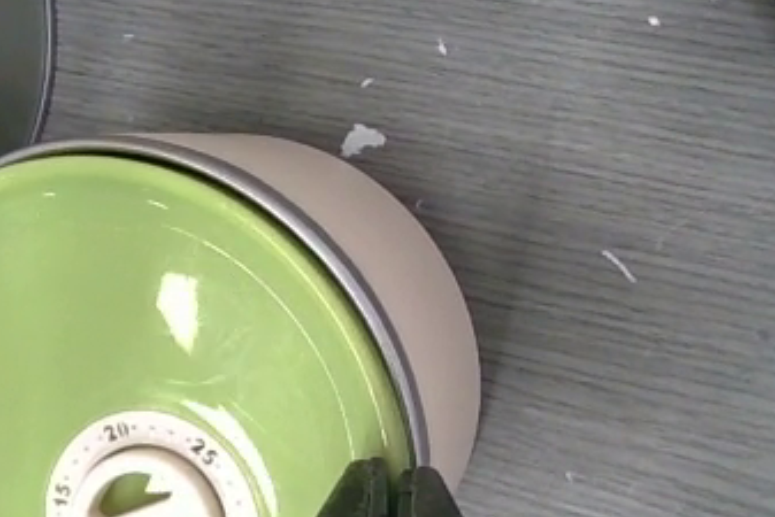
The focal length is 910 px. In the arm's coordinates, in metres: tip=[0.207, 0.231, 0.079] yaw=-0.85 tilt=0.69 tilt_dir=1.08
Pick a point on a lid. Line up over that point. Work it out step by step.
Lid: pixel (104, 389)
Where the gripper would land: (451, 416)
Error right in the image ≈ -0.055 m
Error up in the image ≈ 0.012 m
Image right, in the arm's axes = (cos(yaw), sin(yaw)) = (cos(-0.85), sin(-0.85)) = (0.660, -0.751)
Image up, in the arm's axes = (-sin(yaw), cos(yaw)) = (0.751, 0.660)
Move = error right × image right + error up × image up = -0.055 × (0.660, -0.751) + 0.012 × (0.751, 0.660) = (-0.027, 0.049) m
Target = tip + move = (0.207, 0.231) + (-0.027, 0.049) = (0.180, 0.280) m
Distance to move = √((-0.027)² + 0.049²) = 0.056 m
Lined up to begin with (within 0.02 m)? 0.056 ≥ 0.02, so no
